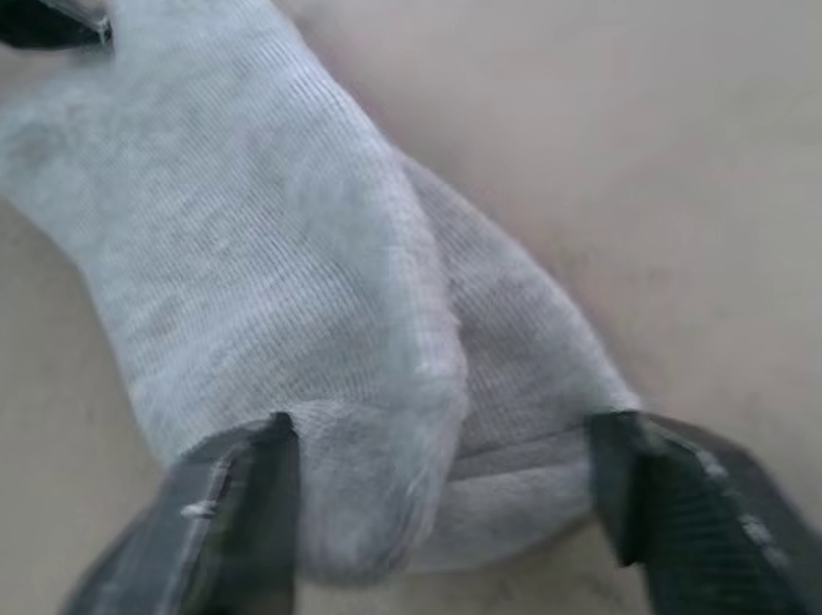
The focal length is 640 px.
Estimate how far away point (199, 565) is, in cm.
6.0
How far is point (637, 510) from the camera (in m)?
0.084
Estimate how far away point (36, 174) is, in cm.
16.6
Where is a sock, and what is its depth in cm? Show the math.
Location: (275, 264)
Edges: (152, 447), (427, 172)
Apparent size = √((427 - 152)² + (447 - 172)²) = 389 px
Real size ≈ 7.7 cm
Distance from the camera = focal length · real size / apparent size = 640 · 7.7 / 389 = 12.7 cm
